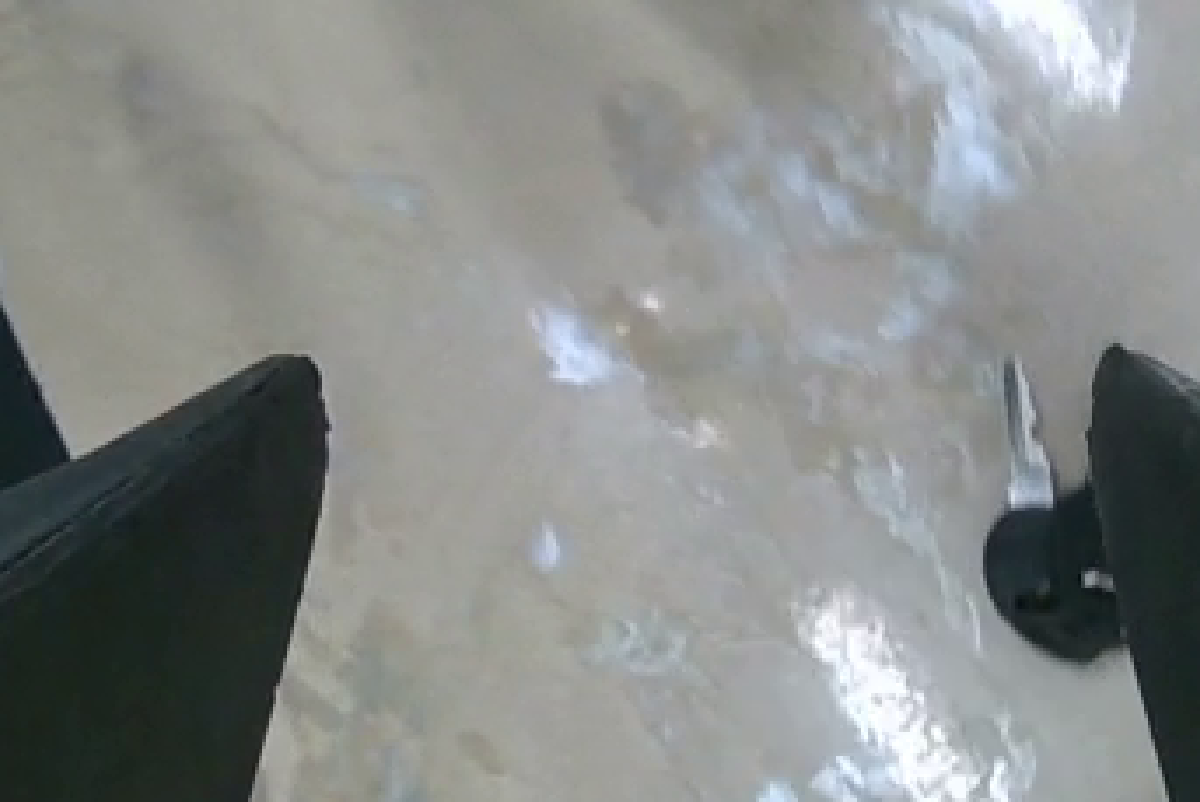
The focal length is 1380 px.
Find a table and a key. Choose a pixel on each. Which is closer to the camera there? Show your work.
Table: pixel (620, 162), depth: about 33.2 cm
Key: pixel (1054, 551), depth: about 27.0 cm
Depths: 27.0 < 33.2
Closer to the camera: key
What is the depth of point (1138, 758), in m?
0.268
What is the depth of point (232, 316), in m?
0.365
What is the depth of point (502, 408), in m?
0.331
